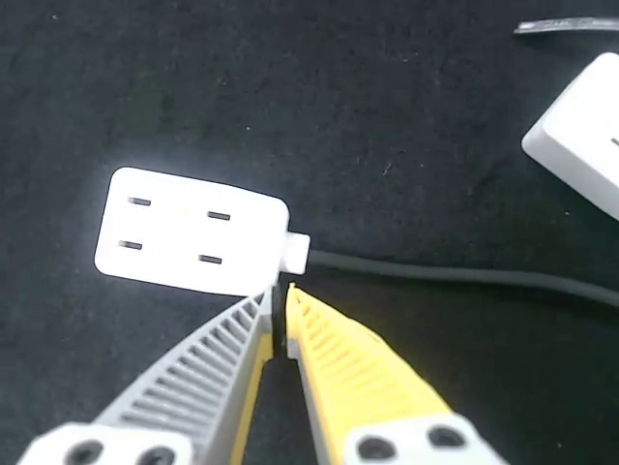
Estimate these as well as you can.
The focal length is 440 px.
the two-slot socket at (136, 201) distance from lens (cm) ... 12.4
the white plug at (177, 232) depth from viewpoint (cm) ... 12.3
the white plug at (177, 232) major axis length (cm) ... 5.9
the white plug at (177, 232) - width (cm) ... 3.0
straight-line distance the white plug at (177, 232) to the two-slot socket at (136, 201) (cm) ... 1.5
